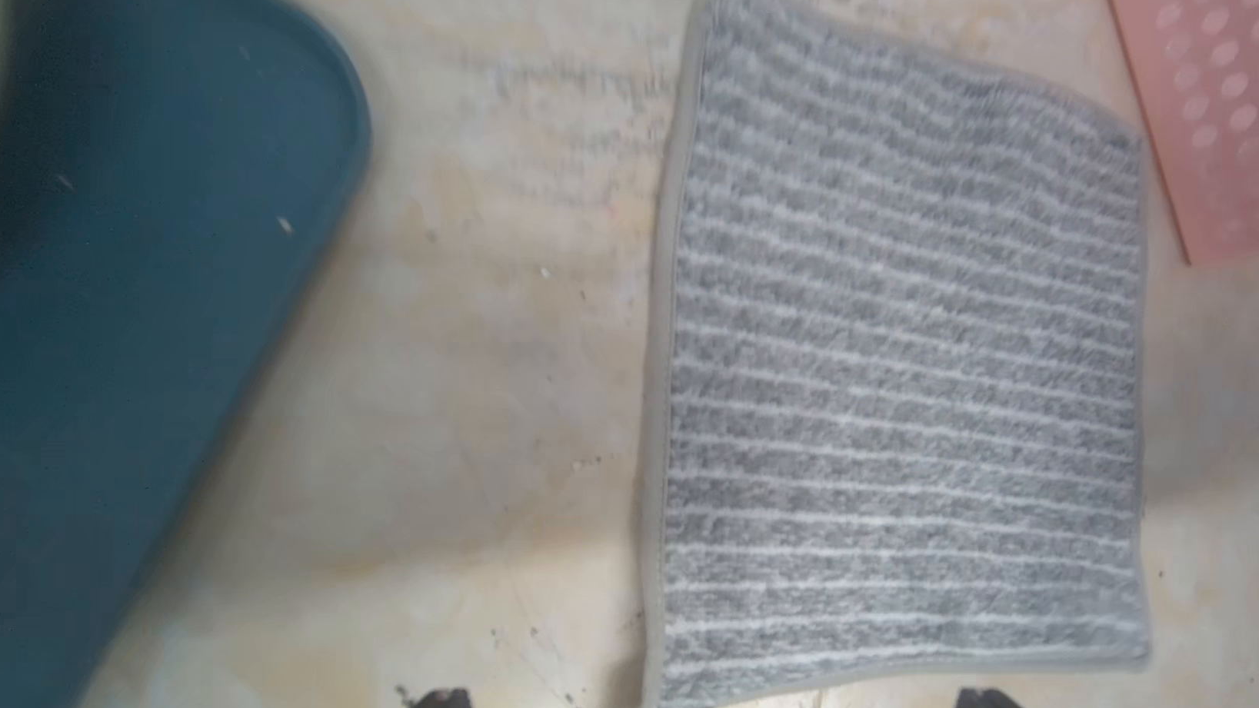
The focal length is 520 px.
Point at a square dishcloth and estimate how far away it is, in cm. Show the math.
Location: (893, 453)
Edge pixels: (891, 673), (912, 44)
Span in pixels = sqrt((912 - 891)^2 + (673 - 44)^2) = 629 px
Physical span ≈ 24.9 cm
Depth = focal length * physical span / span in pixels = 520 * 24.9 / 629 = 20.6 cm
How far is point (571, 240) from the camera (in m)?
0.179
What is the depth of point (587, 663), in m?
0.170
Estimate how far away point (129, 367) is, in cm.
13.9
